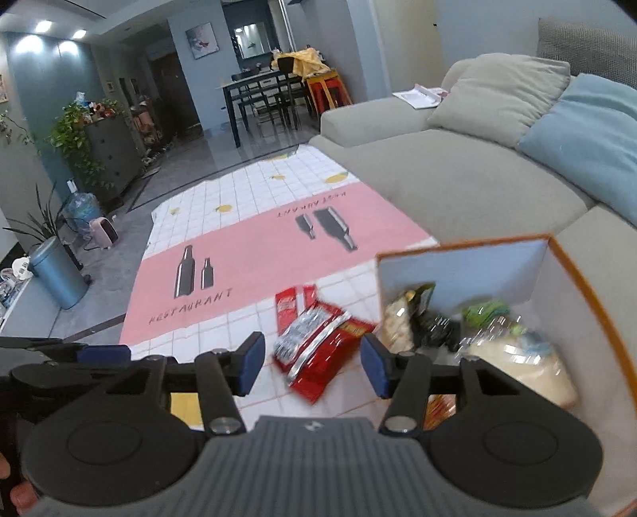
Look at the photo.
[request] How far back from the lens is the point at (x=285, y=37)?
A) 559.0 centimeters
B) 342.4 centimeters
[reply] B) 342.4 centimeters
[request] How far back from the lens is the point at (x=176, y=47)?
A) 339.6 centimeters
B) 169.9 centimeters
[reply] A) 339.6 centimeters
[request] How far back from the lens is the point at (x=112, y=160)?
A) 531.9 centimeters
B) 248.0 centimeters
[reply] B) 248.0 centimeters
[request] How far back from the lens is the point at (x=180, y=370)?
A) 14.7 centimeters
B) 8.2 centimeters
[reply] B) 8.2 centimeters
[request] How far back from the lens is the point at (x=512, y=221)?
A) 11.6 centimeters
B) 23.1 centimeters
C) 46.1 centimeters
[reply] C) 46.1 centimeters
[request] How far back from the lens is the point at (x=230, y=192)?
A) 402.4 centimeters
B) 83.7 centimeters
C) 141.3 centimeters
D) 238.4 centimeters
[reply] B) 83.7 centimeters
